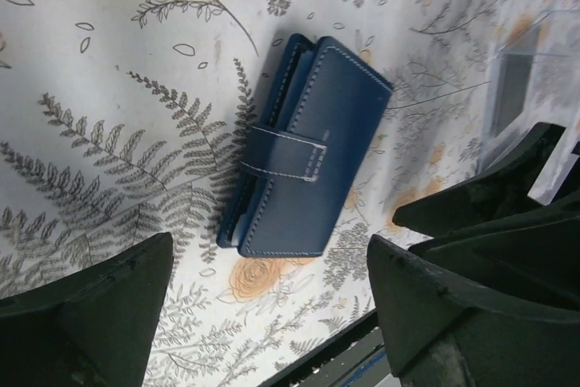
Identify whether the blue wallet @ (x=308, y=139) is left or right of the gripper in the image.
right
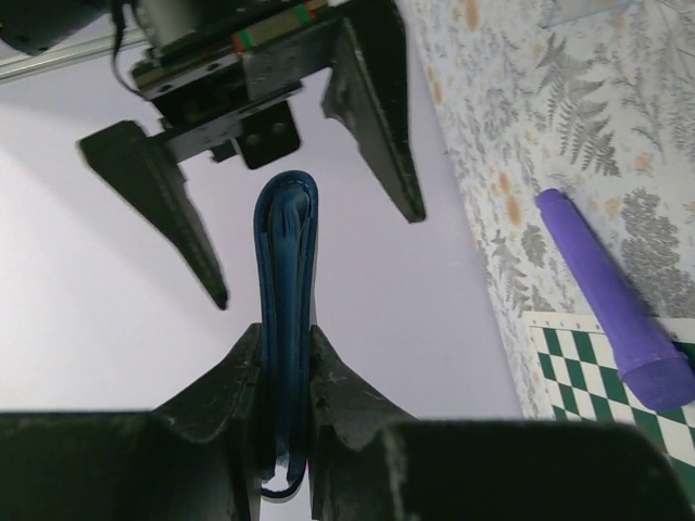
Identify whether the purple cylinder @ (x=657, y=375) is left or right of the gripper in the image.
right
